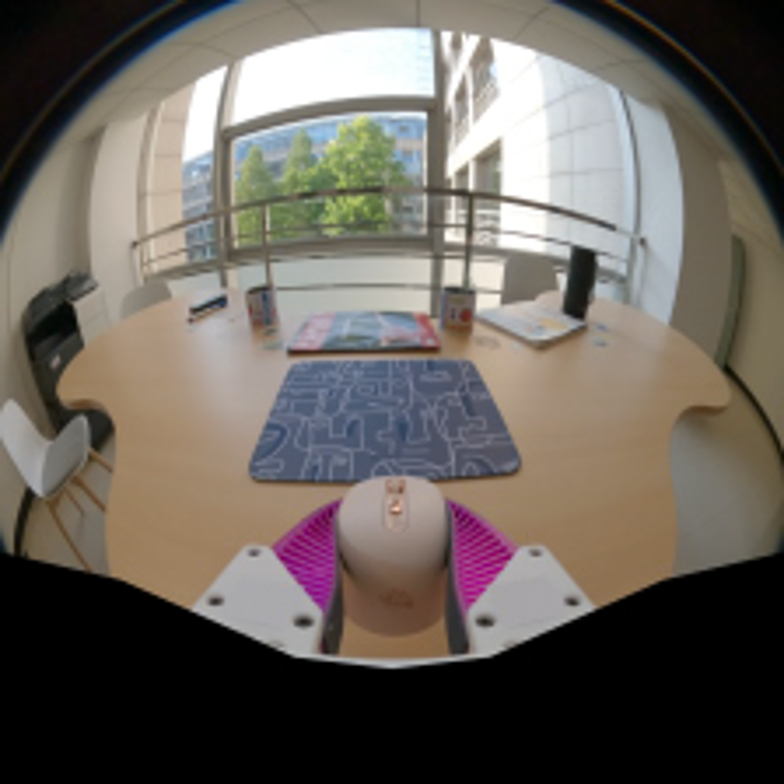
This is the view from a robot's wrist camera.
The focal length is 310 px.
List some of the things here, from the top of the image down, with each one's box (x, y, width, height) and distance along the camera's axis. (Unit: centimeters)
1. black cylindrical speaker: [564, 245, 34, 73], 70.5 cm
2. white chair: [500, 252, 60, 52], 141.2 cm
3. printed mug: [245, 284, 31, 45], 62.7 cm
4. printed mug: [441, 287, 35, 42], 58.1 cm
5. open book: [476, 301, 112, 45], 65.4 cm
6. colorful magazine: [287, 312, 154, 42], 61.1 cm
7. dark blue mouse pad: [248, 360, 274, 123], 37.7 cm

